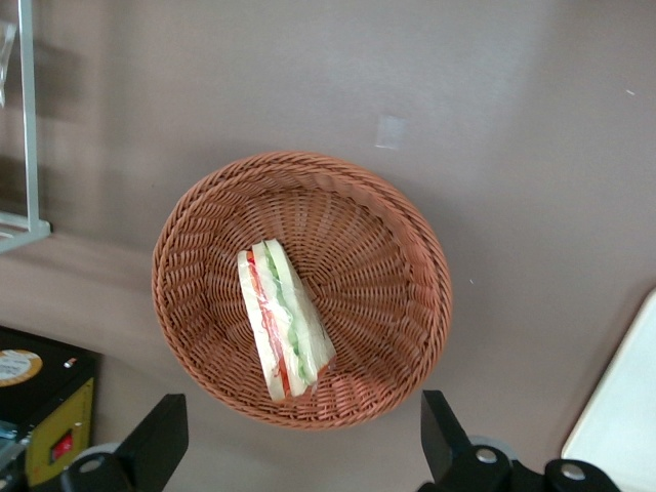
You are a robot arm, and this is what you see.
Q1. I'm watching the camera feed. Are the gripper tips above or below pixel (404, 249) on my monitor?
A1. below

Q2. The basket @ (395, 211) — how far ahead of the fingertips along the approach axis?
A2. 19.6 centimetres

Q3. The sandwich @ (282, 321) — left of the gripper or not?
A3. yes

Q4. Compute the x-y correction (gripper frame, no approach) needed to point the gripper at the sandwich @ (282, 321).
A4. left by 3.0 centimetres and down by 4.1 centimetres

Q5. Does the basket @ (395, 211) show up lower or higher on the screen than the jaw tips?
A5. higher

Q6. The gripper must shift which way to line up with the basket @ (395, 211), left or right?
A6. right

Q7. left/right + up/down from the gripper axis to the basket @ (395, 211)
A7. right by 6.9 centimetres and up by 5.6 centimetres

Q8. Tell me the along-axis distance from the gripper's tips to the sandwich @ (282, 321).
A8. 18.8 centimetres

